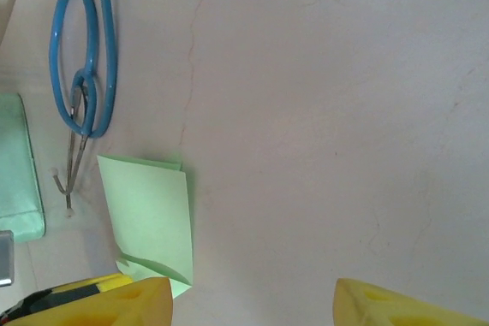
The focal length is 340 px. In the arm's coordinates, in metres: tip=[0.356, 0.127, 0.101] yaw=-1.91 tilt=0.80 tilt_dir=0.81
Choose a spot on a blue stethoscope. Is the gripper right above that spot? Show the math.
Blue stethoscope: pixel (83, 85)
Going straight down, the gripper lands at: (382, 222)
Offset right in the picture ≈ -0.334 m
Offset up in the picture ≈ 0.081 m
Picture right, in the arm's axes = (cos(yaw), sin(yaw)) = (cos(-1.91), sin(-1.91)) = (-0.333, -0.943)
Picture up, in the arm's axes = (-sin(yaw), cos(yaw)) = (0.943, -0.333)
Move = offset right · picture right + offset up · picture up = -0.334 · (-0.333, -0.943) + 0.081 · (0.943, -0.333) = (0.188, 0.288) m
Target = tip + move = (0.356, 0.127) + (0.188, 0.288) = (0.544, 0.415) m
Length of the move = √(0.188² + 0.288²) = 0.344 m
Lined up (within 0.02 m)? 0.344 ≥ 0.02, so no
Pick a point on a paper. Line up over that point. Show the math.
Paper: pixel (146, 191)
Going straight down, the gripper lands at: (382, 222)
Offset right in the picture ≈ -0.190 m
Offset up in the picture ≈ -0.013 m, after correcting for the viewing angle (in raw pixels, the point is above the landing spot)
Picture right, in the arm's axes = (cos(yaw), sin(yaw)) = (cos(-1.91), sin(-1.91)) = (-0.333, -0.943)
Picture up, in the arm's axes = (-sin(yaw), cos(yaw)) = (0.943, -0.333)
Move = offset right · picture right + offset up · picture up = -0.190 · (-0.333, -0.943) + (-0.013) · (0.943, -0.333) = (0.051, 0.183) m
Target = tip + move = (0.356, 0.127) + (0.051, 0.183) = (0.407, 0.310) m
Length of the move = √(0.051² + 0.183²) = 0.190 m
Already lined up (within 0.02 m)? 0.190 ≥ 0.02, so no
